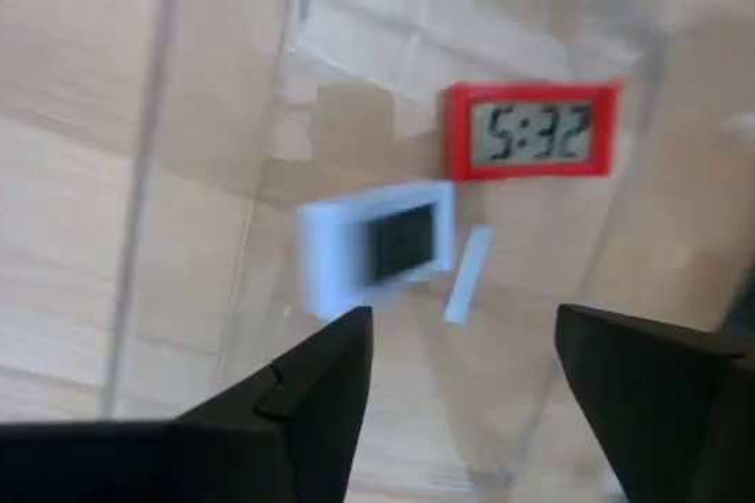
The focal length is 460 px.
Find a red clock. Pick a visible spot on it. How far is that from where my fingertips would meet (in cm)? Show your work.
Where the fingertips would meet: at (473, 328), depth ≈ 10.9 cm
Red clock: at (530, 130), depth ≈ 16.9 cm
Forward = object depth - fingertip depth = 16.9 - 10.9 = 6.0 cm
Right of the fingertips ≈ 2.7 cm
Down from the fingertips ≈ -6.3 cm
Total distance = √(forward² + right² + down²) = √(6.0² + 2.7² + (-6.3)²) = 9.1 cm
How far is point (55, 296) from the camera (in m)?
0.171
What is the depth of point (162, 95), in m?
0.159
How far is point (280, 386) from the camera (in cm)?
6.6
